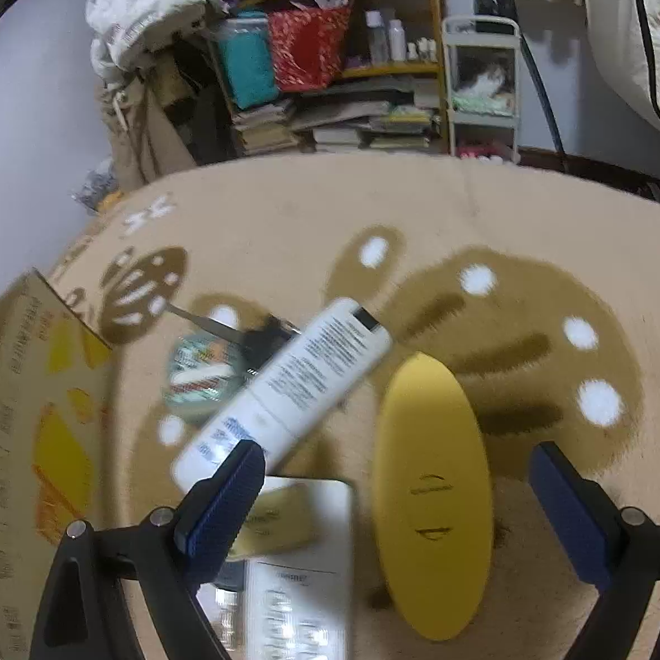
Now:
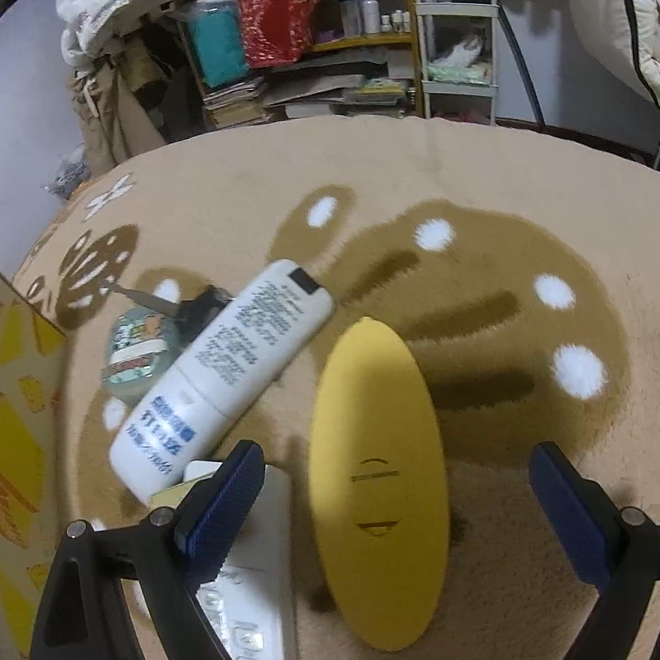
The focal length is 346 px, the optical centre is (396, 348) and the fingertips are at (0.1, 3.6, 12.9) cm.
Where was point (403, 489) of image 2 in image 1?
[455, 501]
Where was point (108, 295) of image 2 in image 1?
[160, 316]
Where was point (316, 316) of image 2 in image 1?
[377, 351]
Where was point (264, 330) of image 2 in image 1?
[333, 362]
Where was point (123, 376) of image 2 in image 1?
[189, 397]
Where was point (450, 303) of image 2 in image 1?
[492, 343]
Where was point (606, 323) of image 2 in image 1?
[623, 360]
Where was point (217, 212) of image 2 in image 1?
[269, 244]
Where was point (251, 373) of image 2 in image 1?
[320, 400]
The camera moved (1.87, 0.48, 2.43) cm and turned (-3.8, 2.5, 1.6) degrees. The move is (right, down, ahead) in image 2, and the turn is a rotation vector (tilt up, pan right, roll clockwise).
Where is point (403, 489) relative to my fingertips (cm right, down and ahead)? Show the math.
Match in image 1: (455, 501)
Lens distortion: too large to triangulate
Depth ~ 11.9 cm
Right of the camera ~ 0.2 cm
Down from the camera ~ 5.2 cm
From the fingertips = (right, down, depth) - fingertips = (0.2, 5.2, 11.9) - (0.1, 3.6, 12.9) = (0.1, 1.6, -1.0) cm
Between the fingers? maybe
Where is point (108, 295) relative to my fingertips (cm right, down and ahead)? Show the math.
Match in image 1: (160, 316)
Lens distortion: too large to triangulate
Depth ~ 18.6 cm
Right of the camera ~ -21.3 cm
Down from the camera ~ -3.9 cm
From the fingertips = (right, down, depth) - fingertips = (-21.3, -3.9, 18.6) - (0.1, 3.6, 12.9) = (-21.4, -7.5, 5.7) cm
Between the fingers? no
